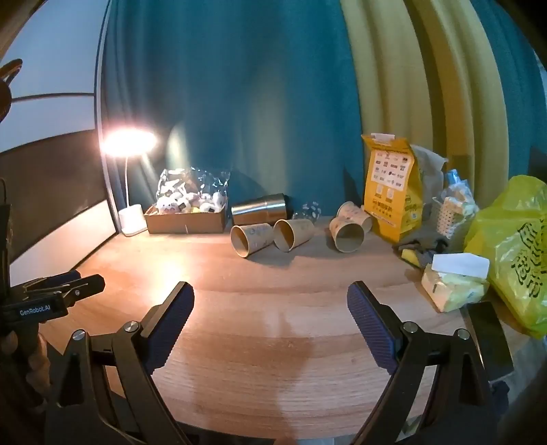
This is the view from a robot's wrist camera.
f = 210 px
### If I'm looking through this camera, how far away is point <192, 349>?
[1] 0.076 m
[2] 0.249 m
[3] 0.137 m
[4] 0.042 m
2

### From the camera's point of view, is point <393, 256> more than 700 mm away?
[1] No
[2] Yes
1

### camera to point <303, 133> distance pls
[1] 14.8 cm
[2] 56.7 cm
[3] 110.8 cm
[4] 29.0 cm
2

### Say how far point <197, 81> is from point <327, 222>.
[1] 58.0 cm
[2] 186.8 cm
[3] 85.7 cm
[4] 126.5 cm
1

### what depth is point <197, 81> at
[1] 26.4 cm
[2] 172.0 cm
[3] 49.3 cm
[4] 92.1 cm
3

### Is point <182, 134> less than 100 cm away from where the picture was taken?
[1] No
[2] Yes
2

